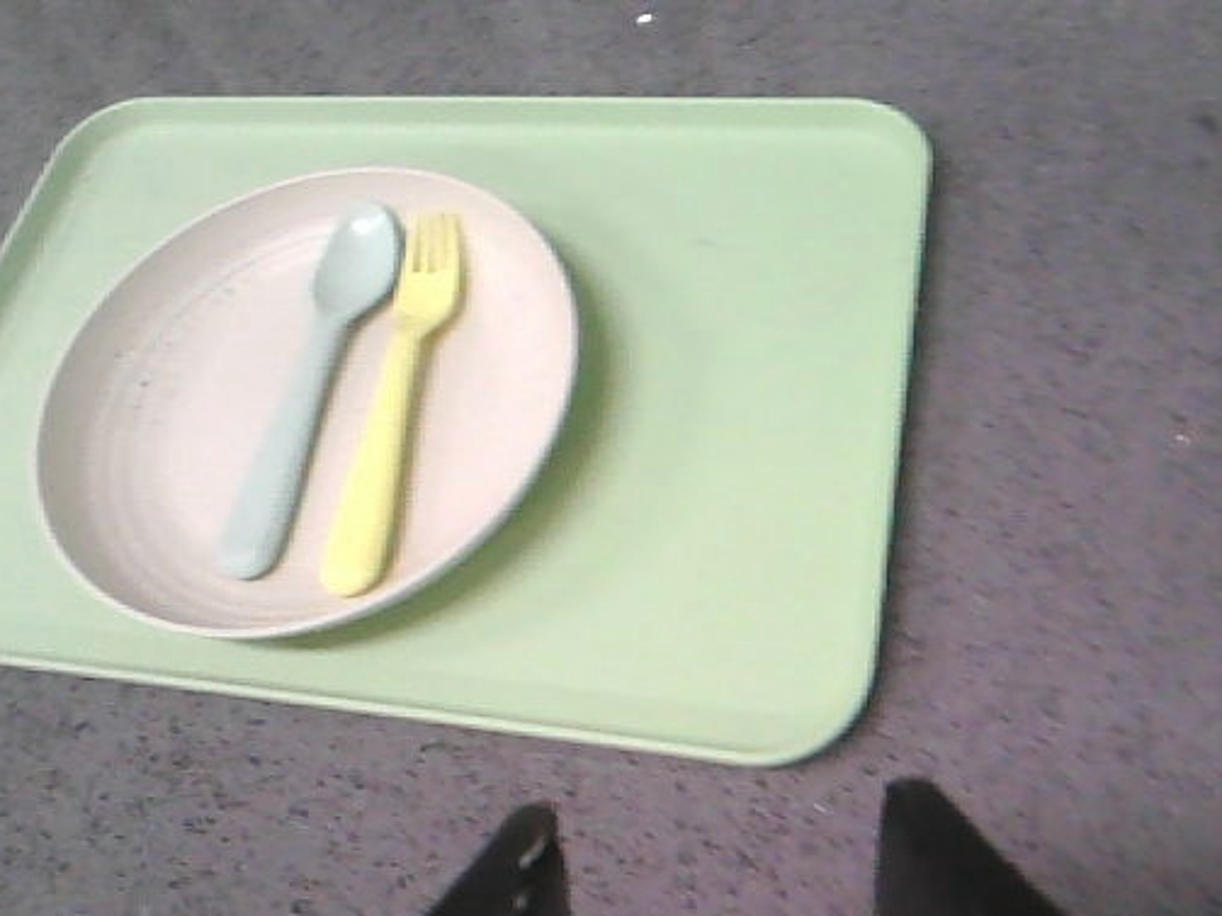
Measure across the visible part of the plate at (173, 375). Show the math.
Real size ≈ 19.7 cm
Edge pixels: (51, 533), (564, 277)
Size in the image = √((564 - 51)² + (533 - 277)²) = 573 px
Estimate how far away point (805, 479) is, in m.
0.402
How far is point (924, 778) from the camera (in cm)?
34.9
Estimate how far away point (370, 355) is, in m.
0.462
